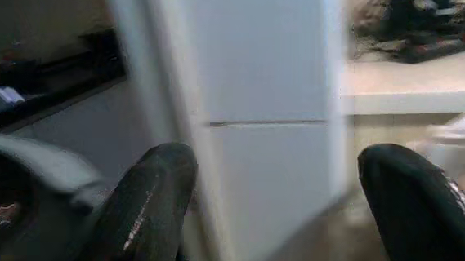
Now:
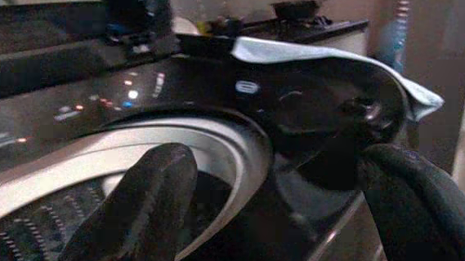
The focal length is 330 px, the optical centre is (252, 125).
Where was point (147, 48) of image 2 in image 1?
out of view
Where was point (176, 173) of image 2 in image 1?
on the gripper
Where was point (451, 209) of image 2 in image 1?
on the gripper
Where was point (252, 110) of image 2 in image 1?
out of view
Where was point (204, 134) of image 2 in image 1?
out of view
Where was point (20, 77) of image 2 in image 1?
out of view
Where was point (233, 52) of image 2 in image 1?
out of view
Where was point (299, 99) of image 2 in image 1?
out of view
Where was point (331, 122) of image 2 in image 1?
out of view
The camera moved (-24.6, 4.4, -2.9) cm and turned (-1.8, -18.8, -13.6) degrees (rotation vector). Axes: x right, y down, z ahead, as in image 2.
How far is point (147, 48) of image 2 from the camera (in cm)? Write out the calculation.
Match in image 1: out of view, so can't triangulate
Depth ≈ 52.5 cm
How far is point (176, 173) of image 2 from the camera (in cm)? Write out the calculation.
Match in image 1: it moves with the camera, so can't triangulate
Depth ≈ 8.7 cm
